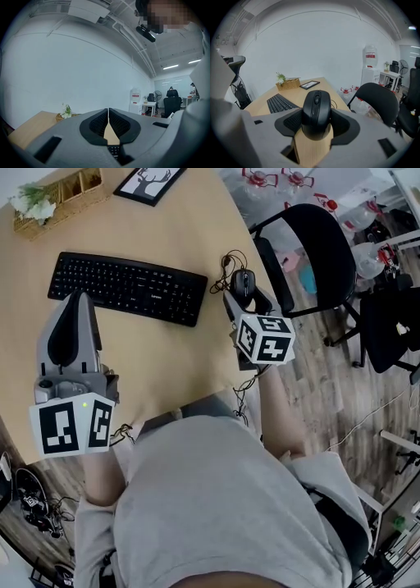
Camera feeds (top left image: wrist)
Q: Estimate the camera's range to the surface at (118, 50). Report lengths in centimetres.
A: Maybe 138.7 centimetres.
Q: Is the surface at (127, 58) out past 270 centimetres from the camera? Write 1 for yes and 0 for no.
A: 0
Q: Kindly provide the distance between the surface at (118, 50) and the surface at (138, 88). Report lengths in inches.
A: ~51.8 inches
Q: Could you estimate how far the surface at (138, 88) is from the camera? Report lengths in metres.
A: It's about 1.255 metres away.
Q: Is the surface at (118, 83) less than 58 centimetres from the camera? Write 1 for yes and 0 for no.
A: 0
